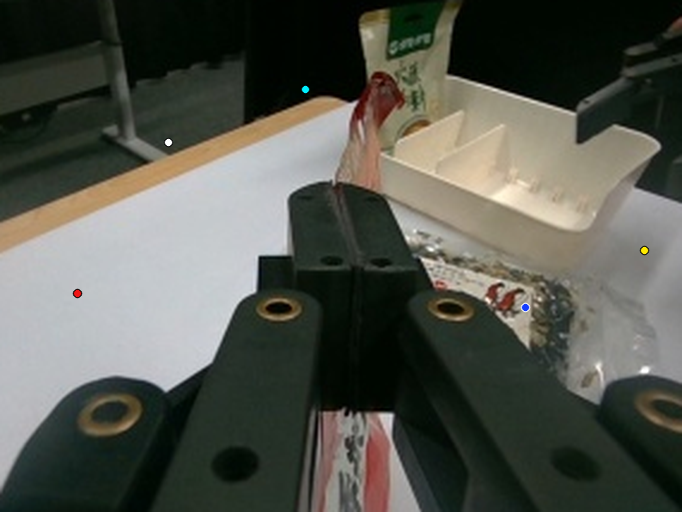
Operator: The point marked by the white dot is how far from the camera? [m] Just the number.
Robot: 2.023
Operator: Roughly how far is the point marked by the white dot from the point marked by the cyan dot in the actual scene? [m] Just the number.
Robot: 0.749
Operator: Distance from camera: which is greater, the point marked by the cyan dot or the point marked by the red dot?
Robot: point marked by the cyan dot
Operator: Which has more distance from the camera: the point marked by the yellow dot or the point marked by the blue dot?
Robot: point marked by the yellow dot
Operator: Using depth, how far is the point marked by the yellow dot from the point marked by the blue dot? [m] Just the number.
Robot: 0.185
